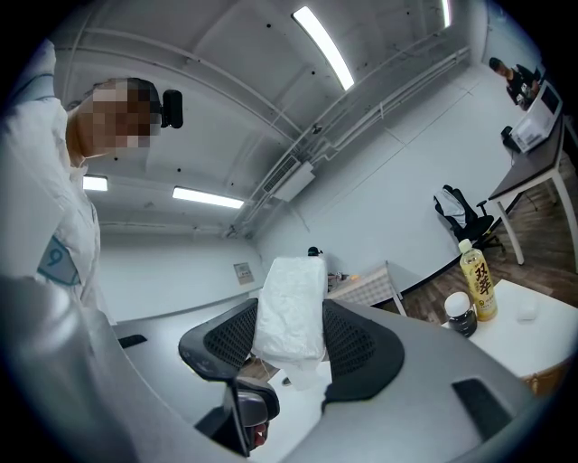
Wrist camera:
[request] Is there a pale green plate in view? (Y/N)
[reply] N
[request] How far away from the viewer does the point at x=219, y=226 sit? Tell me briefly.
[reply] In this image, the depth of the point at x=219, y=226 is roughly 2.98 m.
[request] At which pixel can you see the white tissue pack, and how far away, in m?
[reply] x=293, y=290, 0.10 m
